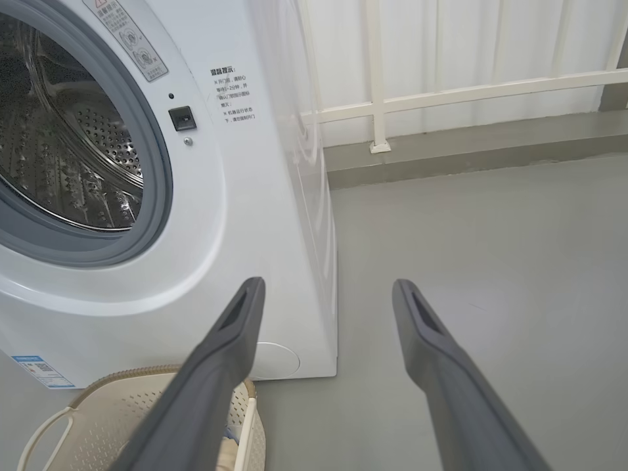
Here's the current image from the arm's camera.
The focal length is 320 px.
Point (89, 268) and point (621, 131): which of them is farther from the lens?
point (621, 131)
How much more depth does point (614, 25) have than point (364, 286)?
0.29 m
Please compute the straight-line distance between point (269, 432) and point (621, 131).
1.37 m
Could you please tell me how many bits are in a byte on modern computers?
Eight bits.
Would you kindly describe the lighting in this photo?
The scene is evenly lit with soft, bright light that looks like daylight.
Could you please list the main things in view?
There is a front-loading machine with a round drum, a laundry-style basket, a pale railing, a grey floor and two dark gripper fingers.
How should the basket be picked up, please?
Gently, by its handle or rim.
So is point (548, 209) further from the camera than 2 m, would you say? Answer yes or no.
no
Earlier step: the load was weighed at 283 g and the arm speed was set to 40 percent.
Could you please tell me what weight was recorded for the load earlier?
The load was recorded at 283 g.
